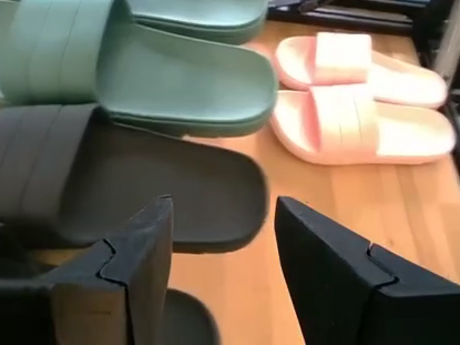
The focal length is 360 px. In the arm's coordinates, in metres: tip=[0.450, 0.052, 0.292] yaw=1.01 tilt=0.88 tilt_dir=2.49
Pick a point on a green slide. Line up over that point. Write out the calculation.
Green slide: at (53, 49)
Where the gripper would land: (187, 285)
Error right in the picture ≈ -0.097 m
Error up in the picture ≈ 0.139 m
Picture right, in the arm's axes = (cos(yaw), sin(yaw)) = (cos(1.01), sin(1.01)) = (0.532, 0.847)
Picture up, in the arm's axes = (-sin(yaw), cos(yaw)) = (-0.847, 0.532)
Move = error right * picture right + error up * picture up = -0.097 * (0.532, 0.847) + 0.139 * (-0.847, 0.532) = (-0.169, -0.008) m
Target = tip + move = (0.450, 0.052) + (-0.169, -0.008) = (0.281, 0.044) m
Length of the move = sqrt((-0.169)^2 + (-0.008)^2) = 0.169 m
Lined up before moving (within 0.02 m)? 0.169 >= 0.02, so no
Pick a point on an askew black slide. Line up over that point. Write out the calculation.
Askew black slide: at (49, 171)
Where the gripper would land: (187, 285)
Error right in the picture ≈ -0.084 m
Error up in the picture ≈ 0.053 m
Picture right, in the arm's axes = (cos(yaw), sin(yaw)) = (cos(1.01), sin(1.01)) = (0.532, 0.847)
Picture up, in the arm's axes = (-sin(yaw), cos(yaw)) = (-0.847, 0.532)
Move = error right * picture right + error up * picture up = -0.084 * (0.532, 0.847) + 0.053 * (-0.847, 0.532) = (-0.090, -0.043) m
Target = tip + move = (0.450, 0.052) + (-0.090, -0.043) = (0.360, 0.009) m
Length of the move = sqrt((-0.090)^2 + (-0.043)^2) = 0.100 m
Lined up before moving (within 0.02 m)? 0.100 >= 0.02, so no
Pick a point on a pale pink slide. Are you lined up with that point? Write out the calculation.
Pale pink slide: at (331, 58)
Where the gripper would land: (187, 285)
Error right in the picture ≈ 0.204 m
Error up in the picture ≈ 0.318 m
Picture right, in the arm's axes = (cos(yaw), sin(yaw)) = (cos(1.01), sin(1.01)) = (0.532, 0.847)
Picture up, in the arm's axes = (-sin(yaw), cos(yaw)) = (-0.847, 0.532)
Move = error right * picture right + error up * picture up = 0.204 * (0.532, 0.847) + 0.318 * (-0.847, 0.532) = (-0.161, 0.342) m
Target = tip + move = (0.450, 0.052) + (-0.161, 0.342) = (0.289, 0.394) m
Length of the move = sqrt((-0.161)^2 + 0.342^2) = 0.378 m
Lined up (within 0.02 m)? 0.378 >= 0.02, so no
